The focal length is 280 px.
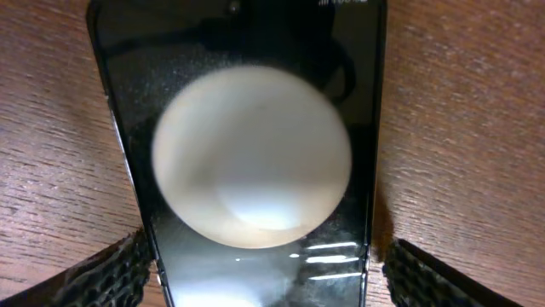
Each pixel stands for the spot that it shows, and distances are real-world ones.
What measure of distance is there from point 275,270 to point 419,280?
0.045 metres

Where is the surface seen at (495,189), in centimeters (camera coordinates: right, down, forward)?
(7.8, 1.2, 9.6)

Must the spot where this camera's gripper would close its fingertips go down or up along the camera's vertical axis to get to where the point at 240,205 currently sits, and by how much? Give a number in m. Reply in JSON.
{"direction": "up", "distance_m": 0.018}

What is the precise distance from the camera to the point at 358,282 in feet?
0.333

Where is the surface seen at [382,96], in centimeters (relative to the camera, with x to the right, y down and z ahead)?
(3.3, -1.7, 8.4)

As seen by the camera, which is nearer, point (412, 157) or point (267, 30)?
point (267, 30)

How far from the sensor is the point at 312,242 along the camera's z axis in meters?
0.093

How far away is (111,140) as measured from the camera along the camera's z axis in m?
0.088

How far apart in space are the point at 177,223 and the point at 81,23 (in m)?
0.064

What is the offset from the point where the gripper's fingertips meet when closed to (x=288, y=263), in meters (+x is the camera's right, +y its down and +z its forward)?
(0.006, 0.004, 0.000)

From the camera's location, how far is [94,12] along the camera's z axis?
71 mm

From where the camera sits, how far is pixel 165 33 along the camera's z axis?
70 millimetres

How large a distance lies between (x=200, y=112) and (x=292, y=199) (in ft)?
0.121

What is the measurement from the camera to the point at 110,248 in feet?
0.255

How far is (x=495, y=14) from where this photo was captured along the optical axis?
3.02 inches

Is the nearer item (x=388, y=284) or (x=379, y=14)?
(x=379, y=14)

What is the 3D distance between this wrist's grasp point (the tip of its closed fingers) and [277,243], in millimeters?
7

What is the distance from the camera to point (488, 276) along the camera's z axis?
10.9cm

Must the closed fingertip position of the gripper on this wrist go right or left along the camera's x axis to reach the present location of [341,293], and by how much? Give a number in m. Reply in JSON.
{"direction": "right", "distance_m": 0.026}

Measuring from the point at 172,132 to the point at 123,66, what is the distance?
0.021 metres

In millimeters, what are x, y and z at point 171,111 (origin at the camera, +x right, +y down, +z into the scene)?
(-28, -12, 76)

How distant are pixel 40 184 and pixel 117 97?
47 mm

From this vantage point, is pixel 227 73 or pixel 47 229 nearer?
pixel 227 73

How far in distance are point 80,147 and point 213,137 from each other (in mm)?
47

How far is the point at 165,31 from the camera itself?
70mm
